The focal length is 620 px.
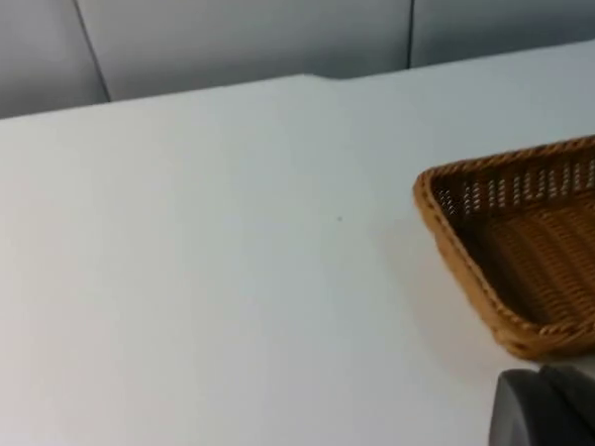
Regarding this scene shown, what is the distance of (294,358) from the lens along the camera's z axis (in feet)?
1.538

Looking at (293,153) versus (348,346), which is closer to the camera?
(348,346)

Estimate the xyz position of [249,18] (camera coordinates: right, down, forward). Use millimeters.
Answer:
(-60, -255, 782)

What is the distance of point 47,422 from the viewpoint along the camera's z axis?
44.2cm

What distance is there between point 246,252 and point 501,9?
1.683 feet

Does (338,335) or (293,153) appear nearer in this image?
(338,335)

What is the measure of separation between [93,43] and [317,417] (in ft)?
1.849

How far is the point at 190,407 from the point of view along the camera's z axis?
442 millimetres

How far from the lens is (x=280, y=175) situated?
636 millimetres

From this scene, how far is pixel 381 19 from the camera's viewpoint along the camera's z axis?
2.645 ft

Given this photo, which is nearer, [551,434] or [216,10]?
[551,434]

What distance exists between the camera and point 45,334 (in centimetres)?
50.0

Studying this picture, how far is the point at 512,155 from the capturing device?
0.530 metres

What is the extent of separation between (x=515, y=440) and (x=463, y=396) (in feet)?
1.144

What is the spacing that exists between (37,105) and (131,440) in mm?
550

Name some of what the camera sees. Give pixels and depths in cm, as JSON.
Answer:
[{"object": "basket", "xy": [455, 246], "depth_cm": 46.9}]

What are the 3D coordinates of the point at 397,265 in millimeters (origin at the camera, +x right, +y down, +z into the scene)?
(86, 37, 531)

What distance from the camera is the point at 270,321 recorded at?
1.627 ft
